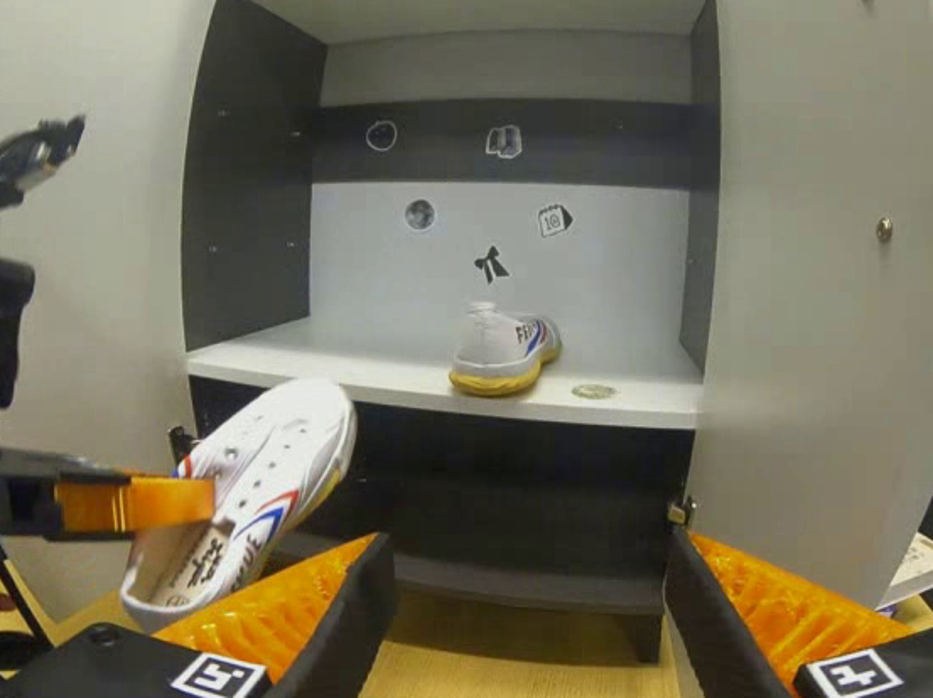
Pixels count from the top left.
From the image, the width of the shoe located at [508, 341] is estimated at 2.6 inches.
